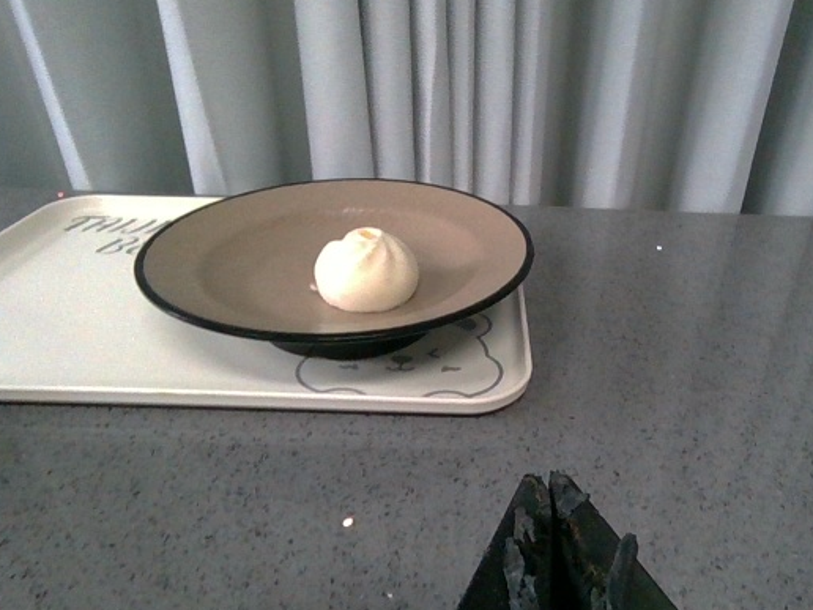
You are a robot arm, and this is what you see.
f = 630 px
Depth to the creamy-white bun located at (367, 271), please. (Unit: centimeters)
35.2 cm.

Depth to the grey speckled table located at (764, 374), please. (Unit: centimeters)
36.5 cm.

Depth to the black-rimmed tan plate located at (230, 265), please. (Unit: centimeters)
39.4 cm.

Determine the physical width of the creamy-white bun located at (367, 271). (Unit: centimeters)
6.0 cm.

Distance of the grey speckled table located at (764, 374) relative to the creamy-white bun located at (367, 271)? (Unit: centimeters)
23.7 cm.

